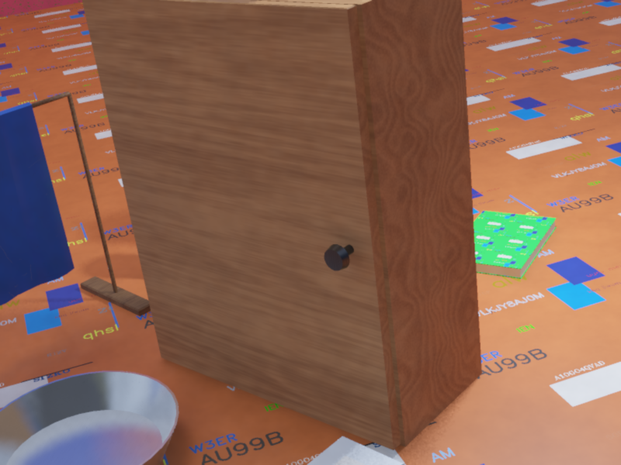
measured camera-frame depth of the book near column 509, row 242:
1.452 m
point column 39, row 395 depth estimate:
1.183 m
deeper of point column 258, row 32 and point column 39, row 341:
point column 39, row 341
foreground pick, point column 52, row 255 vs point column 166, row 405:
point column 166, row 405
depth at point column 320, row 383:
1.093 m
